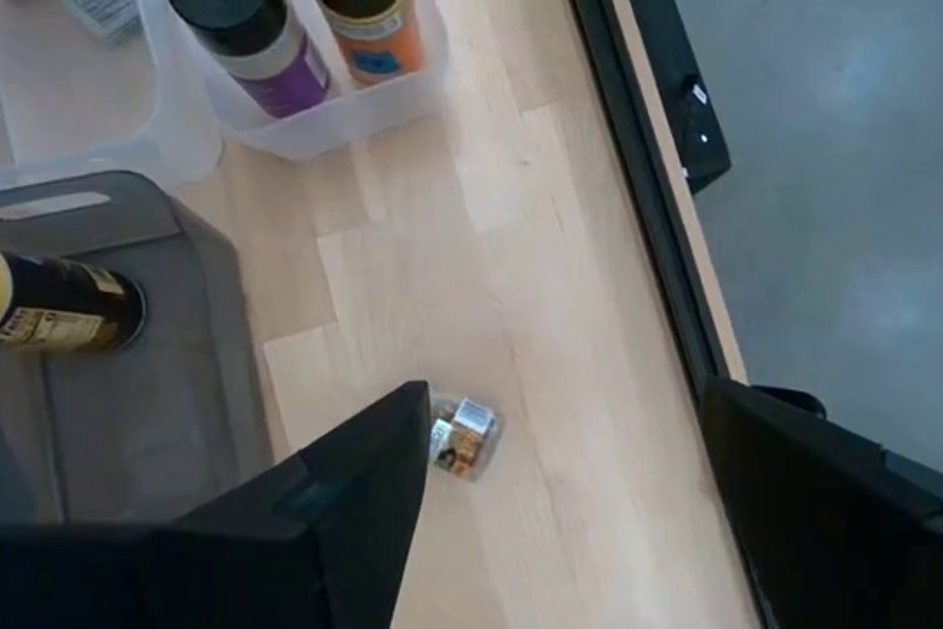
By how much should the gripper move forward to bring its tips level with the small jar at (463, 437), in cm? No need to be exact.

16

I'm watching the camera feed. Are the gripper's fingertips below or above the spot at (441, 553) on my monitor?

above

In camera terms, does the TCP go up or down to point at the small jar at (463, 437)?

down

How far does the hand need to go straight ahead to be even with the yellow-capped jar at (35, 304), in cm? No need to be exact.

14

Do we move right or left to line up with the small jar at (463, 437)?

left

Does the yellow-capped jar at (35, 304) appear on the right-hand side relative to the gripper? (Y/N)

N

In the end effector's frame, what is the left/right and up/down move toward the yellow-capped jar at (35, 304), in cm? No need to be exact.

22 left; 3 down

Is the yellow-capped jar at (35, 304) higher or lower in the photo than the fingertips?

higher

